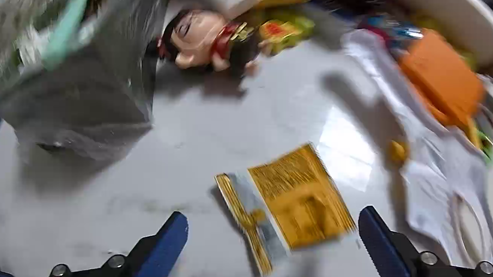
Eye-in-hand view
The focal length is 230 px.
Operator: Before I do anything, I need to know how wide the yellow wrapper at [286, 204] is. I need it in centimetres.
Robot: ~7.0 cm
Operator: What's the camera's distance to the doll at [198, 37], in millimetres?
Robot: ~167 mm
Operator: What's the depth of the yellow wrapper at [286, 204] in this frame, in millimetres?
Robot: ~152 mm
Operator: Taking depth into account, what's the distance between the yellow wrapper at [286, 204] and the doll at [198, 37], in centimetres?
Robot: ~14.7 cm
